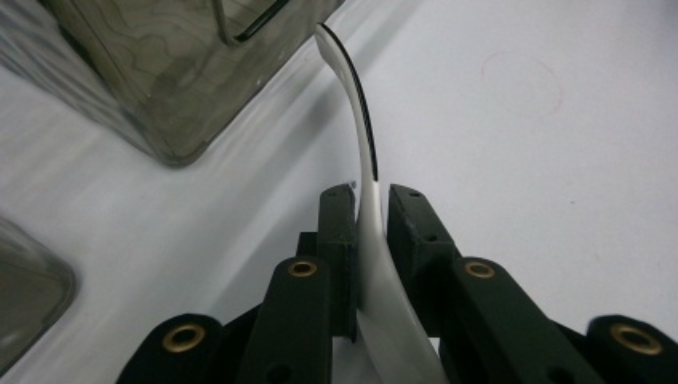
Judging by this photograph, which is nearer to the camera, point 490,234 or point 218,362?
point 218,362

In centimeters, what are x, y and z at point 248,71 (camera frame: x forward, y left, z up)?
(12.6, 3.3, 4.4)

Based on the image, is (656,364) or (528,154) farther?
(528,154)

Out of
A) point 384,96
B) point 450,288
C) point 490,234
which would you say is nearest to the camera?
point 450,288

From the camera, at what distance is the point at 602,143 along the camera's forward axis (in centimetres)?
15.2

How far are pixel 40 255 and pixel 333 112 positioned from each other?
0.110 meters

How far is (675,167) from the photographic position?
15.1 cm

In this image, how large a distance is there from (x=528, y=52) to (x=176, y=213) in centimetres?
17.6

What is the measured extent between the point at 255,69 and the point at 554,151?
0.128 meters

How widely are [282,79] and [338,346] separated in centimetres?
10.8

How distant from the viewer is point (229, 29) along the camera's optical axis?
10.5 centimetres

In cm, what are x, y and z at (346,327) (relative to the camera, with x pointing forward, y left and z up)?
(7.8, -0.2, -3.1)

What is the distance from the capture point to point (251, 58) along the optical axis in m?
0.124

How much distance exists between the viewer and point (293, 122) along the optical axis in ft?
0.460

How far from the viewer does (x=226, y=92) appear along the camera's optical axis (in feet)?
0.396

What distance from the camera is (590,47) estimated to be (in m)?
0.177

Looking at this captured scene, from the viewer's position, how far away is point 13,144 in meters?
0.125
